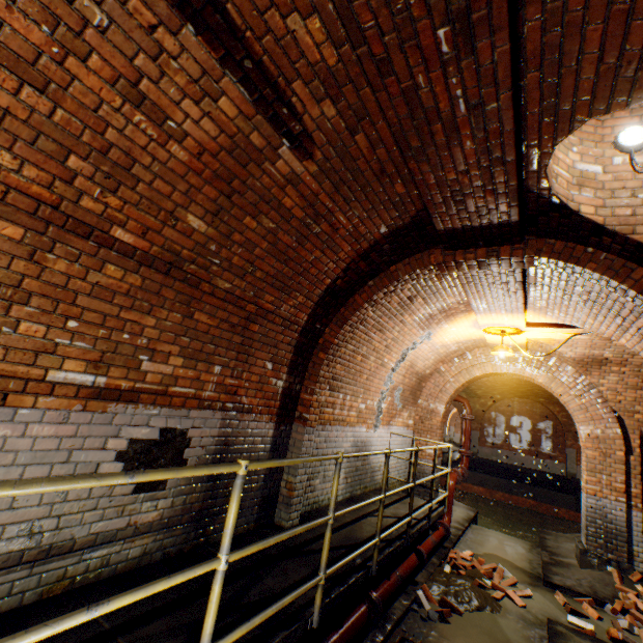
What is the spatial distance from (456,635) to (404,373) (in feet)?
15.2

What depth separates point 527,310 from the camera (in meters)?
5.99

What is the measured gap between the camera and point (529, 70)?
2.07 metres

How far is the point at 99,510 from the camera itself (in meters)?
2.59

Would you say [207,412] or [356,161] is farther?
[207,412]

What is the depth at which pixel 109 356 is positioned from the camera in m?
2.60

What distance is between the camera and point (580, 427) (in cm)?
770

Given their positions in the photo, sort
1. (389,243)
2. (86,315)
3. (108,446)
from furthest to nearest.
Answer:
(389,243), (108,446), (86,315)

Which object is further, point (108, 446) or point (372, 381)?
point (372, 381)

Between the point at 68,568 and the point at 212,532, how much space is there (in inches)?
54.3

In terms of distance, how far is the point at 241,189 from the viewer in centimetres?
282

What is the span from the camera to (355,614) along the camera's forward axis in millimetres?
3518

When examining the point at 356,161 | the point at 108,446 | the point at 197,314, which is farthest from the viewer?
the point at 197,314

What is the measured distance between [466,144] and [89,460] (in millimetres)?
3759

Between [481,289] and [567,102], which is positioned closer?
[567,102]

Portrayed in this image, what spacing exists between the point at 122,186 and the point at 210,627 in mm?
2769

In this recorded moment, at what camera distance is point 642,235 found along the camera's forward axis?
294 cm

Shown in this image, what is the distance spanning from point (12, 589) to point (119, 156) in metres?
2.96

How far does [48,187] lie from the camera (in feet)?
6.77

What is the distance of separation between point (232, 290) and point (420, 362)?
6.09 m

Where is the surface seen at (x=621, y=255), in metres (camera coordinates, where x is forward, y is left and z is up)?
(3.25, -2.92, 0.64)

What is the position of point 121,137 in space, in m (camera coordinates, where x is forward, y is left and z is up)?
(2.16, 1.30, 1.20)

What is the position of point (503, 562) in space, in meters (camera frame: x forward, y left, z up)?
(7.06, -3.88, -5.15)
